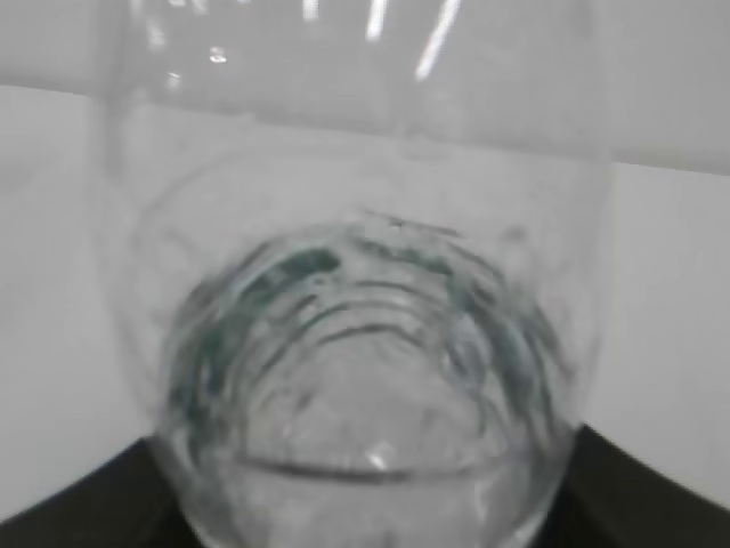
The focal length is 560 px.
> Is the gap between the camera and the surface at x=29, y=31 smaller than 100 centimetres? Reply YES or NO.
YES
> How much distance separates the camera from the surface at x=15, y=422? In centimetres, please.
It's roughly 24.4 centimetres from the lens.
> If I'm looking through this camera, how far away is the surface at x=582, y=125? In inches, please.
Roughly 16.1 inches.
